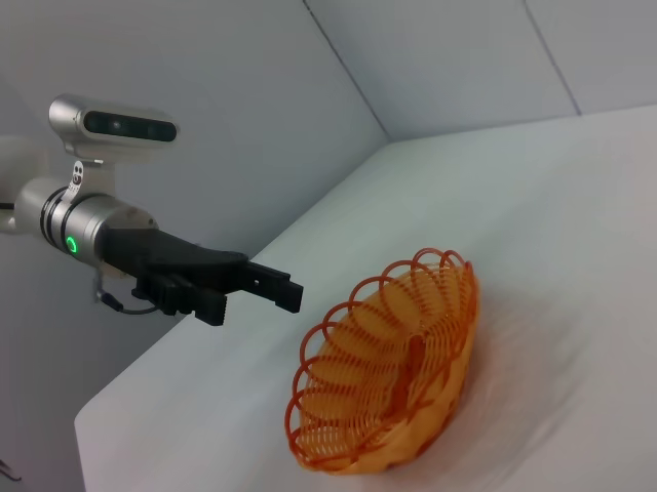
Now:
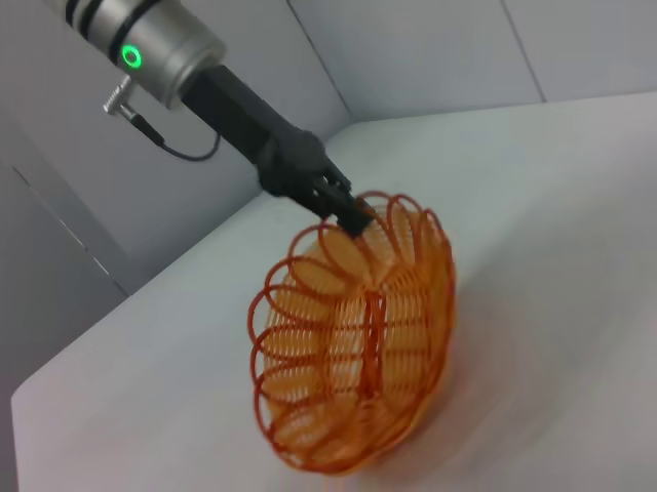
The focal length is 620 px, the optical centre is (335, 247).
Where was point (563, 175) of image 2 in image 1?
[599, 186]
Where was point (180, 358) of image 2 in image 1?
[233, 375]
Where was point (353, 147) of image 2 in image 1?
[389, 165]
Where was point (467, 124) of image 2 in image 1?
[501, 139]
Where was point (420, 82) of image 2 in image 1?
[453, 100]
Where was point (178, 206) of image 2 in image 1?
[222, 230]
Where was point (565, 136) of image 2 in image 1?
[600, 148]
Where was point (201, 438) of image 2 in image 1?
[260, 450]
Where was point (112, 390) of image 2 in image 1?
[170, 407]
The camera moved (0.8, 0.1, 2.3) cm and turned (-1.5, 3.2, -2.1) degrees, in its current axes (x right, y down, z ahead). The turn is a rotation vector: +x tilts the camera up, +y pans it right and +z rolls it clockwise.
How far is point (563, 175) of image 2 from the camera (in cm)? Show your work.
In image 1: (599, 186)
Lens distortion: small
With the camera's turn undone = (599, 186) rotated by (1.5, -3.2, 2.1) degrees = (562, 180)
Parallax in y = 180 - 175 = 5 px, too small to triangulate
Depth by eye ~ 48.7 cm
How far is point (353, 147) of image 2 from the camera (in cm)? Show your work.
In image 1: (389, 165)
Lens distortion: small
With the camera's turn undone = (389, 165) rotated by (1.5, -3.2, 2.1) degrees = (358, 150)
Parallax in x = 358 - 353 = 5 px, too small to triangulate
Depth by eye ~ 85.8 cm
